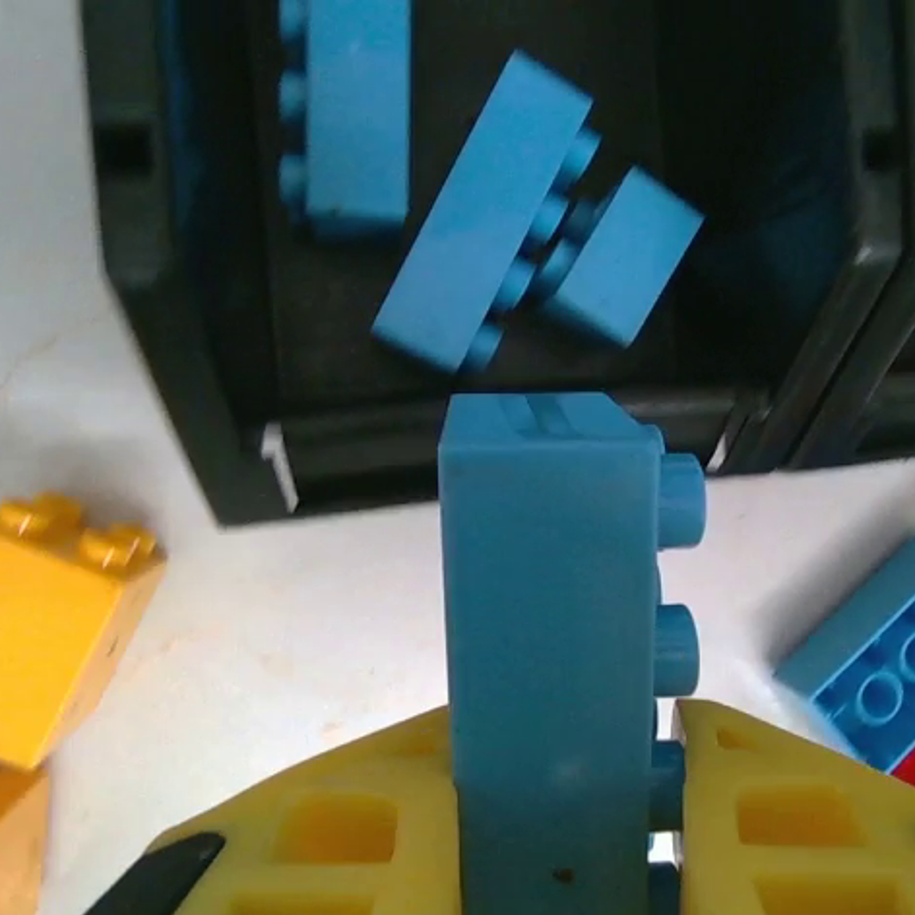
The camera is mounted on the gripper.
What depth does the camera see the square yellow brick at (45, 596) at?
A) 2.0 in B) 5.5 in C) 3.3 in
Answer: B) 5.5 in
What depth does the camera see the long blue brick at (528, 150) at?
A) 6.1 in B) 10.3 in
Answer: A) 6.1 in
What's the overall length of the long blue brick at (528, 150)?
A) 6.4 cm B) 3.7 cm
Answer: A) 6.4 cm
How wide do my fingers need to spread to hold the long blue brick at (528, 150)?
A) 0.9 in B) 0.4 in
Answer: A) 0.9 in
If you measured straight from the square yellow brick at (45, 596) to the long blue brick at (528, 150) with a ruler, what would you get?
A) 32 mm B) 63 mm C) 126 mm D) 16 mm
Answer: C) 126 mm
